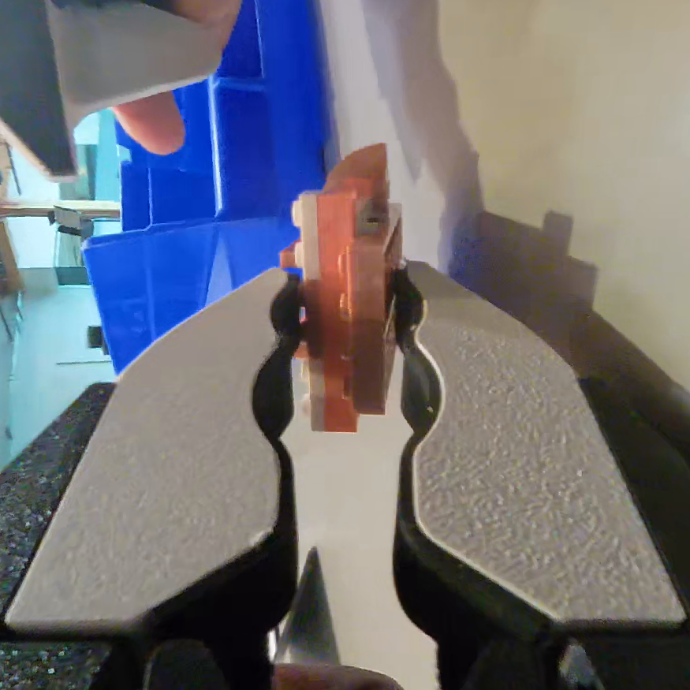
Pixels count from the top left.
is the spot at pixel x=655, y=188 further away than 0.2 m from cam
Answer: No.
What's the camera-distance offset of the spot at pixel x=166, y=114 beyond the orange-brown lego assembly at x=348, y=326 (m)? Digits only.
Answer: 0.095
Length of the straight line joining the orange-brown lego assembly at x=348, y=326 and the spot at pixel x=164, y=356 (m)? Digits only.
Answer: 0.036
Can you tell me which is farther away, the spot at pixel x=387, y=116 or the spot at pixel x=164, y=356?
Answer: spot at pixel x=387, y=116
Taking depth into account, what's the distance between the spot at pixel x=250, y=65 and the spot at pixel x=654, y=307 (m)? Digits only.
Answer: 0.224
